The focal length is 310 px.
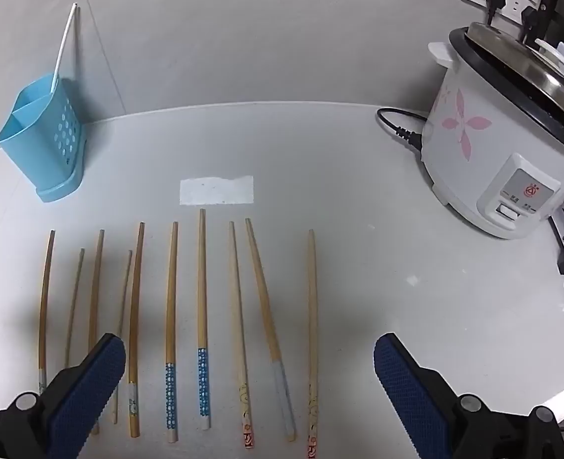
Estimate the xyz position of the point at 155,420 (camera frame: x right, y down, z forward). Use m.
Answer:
(-0.114, 0.175, 0.224)

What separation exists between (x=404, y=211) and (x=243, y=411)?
29.5 cm

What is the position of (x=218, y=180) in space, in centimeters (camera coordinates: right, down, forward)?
(-7.9, -6.2, 37.7)

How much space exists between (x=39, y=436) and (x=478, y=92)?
0.385 metres

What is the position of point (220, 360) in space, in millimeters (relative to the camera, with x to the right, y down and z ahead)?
(-56, 122, 262)

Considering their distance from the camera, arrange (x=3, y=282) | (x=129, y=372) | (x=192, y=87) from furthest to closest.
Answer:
1. (x=192, y=87)
2. (x=3, y=282)
3. (x=129, y=372)

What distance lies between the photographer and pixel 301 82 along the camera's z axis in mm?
442

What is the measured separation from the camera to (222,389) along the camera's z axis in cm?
24.8

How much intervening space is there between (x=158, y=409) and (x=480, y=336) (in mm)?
352

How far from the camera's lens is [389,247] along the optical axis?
33.9cm

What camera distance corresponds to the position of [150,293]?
0.961 ft

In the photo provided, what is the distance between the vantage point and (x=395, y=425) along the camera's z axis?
0.766 ft

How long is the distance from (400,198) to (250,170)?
0.198 metres

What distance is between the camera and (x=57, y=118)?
31.2 centimetres

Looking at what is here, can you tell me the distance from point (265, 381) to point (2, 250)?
0.409m

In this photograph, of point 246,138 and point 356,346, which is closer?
point 356,346

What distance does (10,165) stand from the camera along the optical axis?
398 mm

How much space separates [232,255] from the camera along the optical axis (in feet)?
1.054

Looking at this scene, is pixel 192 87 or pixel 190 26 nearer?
pixel 190 26

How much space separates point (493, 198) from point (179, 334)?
367mm

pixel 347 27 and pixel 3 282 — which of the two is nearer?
pixel 3 282

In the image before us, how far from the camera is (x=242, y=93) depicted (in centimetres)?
45.1

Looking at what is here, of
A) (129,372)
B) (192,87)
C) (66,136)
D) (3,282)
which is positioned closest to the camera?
(129,372)
